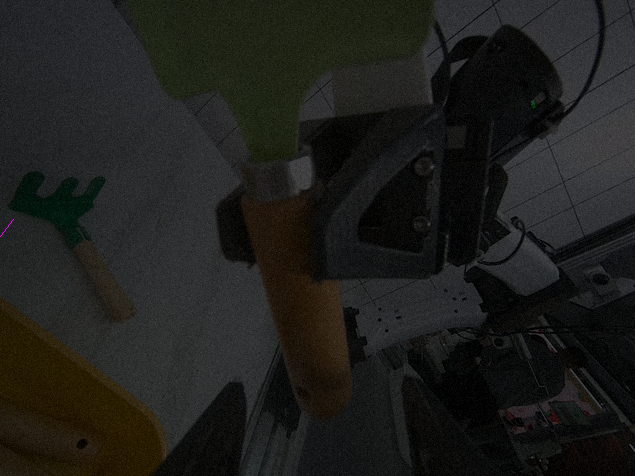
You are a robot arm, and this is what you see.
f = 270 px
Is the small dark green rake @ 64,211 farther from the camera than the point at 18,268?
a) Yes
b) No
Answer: a)
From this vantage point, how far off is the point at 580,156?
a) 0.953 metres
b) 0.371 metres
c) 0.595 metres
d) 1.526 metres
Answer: c)
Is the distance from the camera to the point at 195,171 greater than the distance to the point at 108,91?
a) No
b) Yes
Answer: b)
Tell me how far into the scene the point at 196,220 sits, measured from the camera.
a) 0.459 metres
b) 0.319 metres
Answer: a)
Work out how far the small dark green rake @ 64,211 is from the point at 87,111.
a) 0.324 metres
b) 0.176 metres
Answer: b)
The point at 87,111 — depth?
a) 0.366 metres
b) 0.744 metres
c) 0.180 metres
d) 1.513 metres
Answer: a)
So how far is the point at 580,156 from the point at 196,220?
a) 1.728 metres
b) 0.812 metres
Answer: b)
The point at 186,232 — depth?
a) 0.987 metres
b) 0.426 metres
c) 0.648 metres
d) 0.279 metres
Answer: b)
